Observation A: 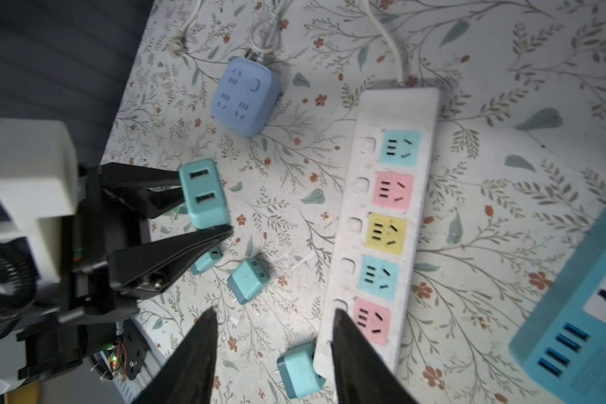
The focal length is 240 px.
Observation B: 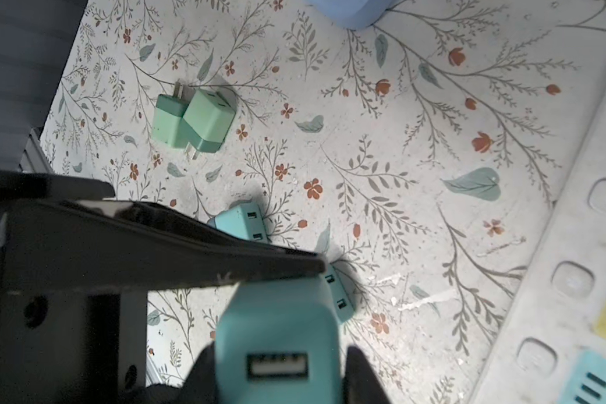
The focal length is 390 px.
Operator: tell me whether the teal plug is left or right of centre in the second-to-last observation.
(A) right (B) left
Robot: (B)
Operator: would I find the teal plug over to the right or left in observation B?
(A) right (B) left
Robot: (B)
